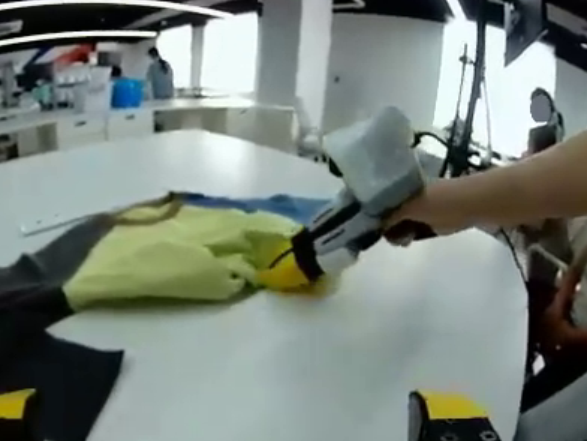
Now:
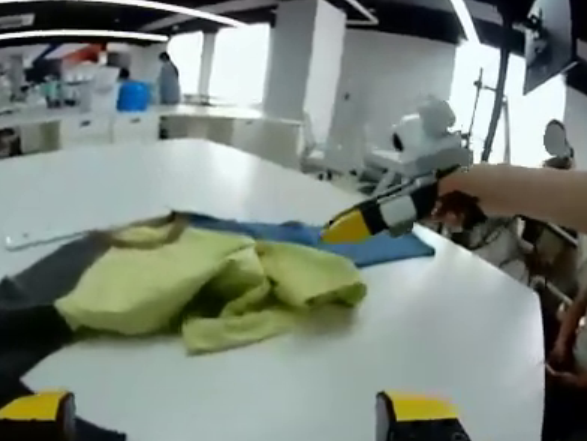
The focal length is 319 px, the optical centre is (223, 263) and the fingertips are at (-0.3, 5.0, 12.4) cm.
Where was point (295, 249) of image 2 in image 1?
[284, 219]
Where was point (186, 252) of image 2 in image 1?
[184, 226]
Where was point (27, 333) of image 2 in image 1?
[46, 302]
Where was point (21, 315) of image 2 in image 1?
[37, 291]
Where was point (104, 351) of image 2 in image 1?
[114, 315]
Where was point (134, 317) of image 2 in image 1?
[140, 287]
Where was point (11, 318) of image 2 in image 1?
[28, 294]
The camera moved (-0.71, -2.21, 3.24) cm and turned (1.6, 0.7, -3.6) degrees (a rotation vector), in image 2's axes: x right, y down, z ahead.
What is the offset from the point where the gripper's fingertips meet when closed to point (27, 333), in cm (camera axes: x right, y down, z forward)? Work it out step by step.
Match in image 1: (46, 302)
Lens distortion: too large to triangulate
Depth by eye ≈ 22.1 cm
Right of the camera ≈ -16.0 cm
Down from the camera ≈ 5.8 cm
From the fingertips = (right, down, depth) − fingertips = (-16.0, 5.8, 22.1) − (-0.3, 5.0, 12.4) = (-15.7, 0.8, 9.7) cm
Between the fingers? no
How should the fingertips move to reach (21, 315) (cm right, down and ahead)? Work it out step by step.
Match in image 1: (37, 291)
Lens distortion: too large to triangulate
Depth by eye ≈ 22.4 cm
Right of the camera ≈ -16.8 cm
Down from the camera ≈ 4.4 cm
From the fingertips = (right, down, depth) − fingertips = (-16.8, 4.4, 22.4) − (-0.3, 5.0, 12.4) = (-16.5, -0.6, 10.0) cm
Between the fingers? no
